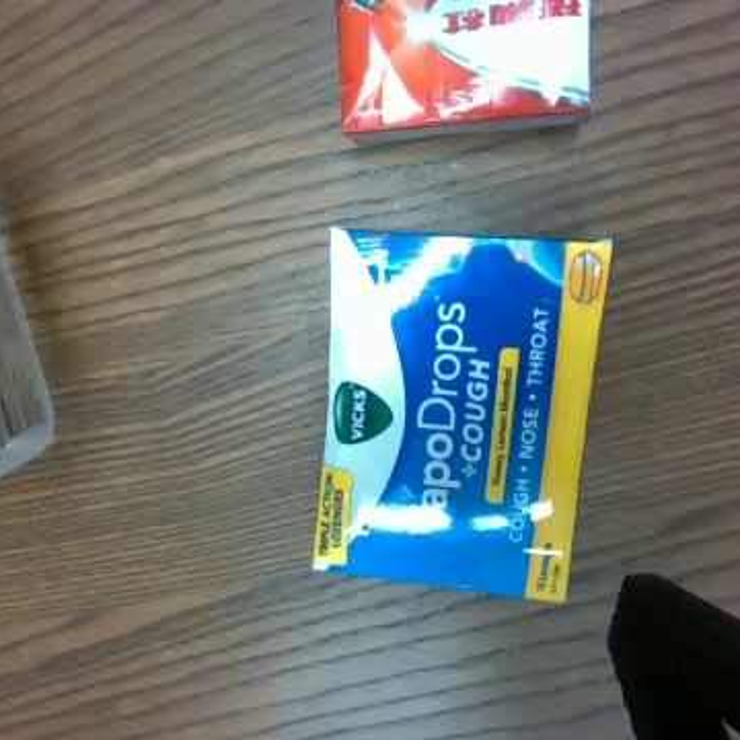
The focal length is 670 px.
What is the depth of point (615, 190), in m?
0.212
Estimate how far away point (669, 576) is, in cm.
22.6
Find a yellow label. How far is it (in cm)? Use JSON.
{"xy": [336, 484], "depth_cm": 21.4}
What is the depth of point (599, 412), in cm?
22.3
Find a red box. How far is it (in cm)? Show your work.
Position in the image: (459, 64)
Endpoints: (342, 69), (588, 69)
Size in the image = 588 - 342 = 246 px
Physical size ≈ 6.9 cm
Depth = focal length * physical size / size in the image = 670 * 6.9 / 246 = 18.8 cm
